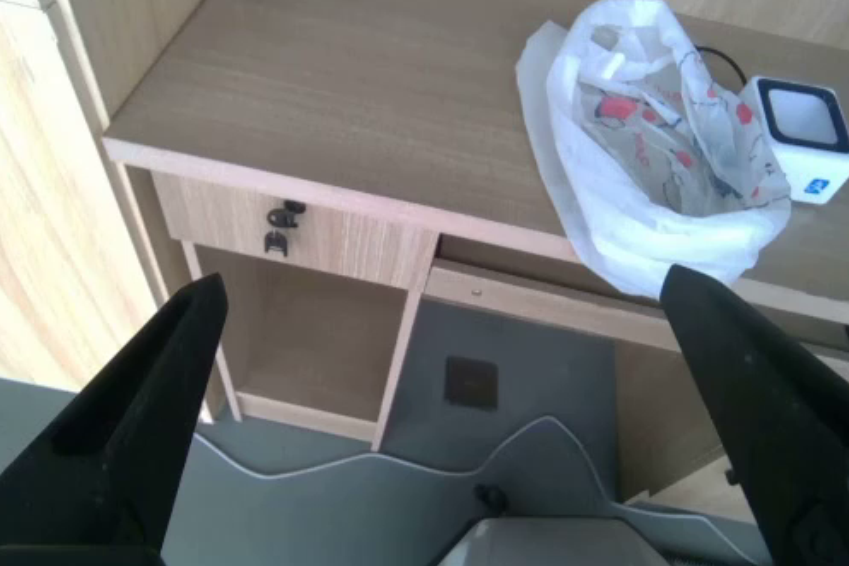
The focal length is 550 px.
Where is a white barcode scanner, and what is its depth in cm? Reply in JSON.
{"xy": [803, 135], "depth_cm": 54.2}
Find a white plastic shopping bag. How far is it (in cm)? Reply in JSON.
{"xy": [646, 149], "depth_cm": 58.5}
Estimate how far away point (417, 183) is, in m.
0.51
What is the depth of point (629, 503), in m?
1.08
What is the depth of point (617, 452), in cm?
115.8
